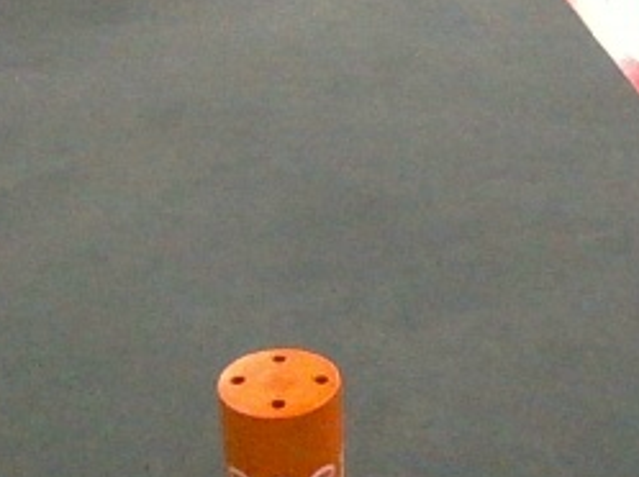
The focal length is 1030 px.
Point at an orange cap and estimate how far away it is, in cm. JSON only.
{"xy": [283, 462], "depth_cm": 36.6}
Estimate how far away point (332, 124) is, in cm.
89.1
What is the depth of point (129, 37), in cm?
114.0
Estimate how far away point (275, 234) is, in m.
0.69
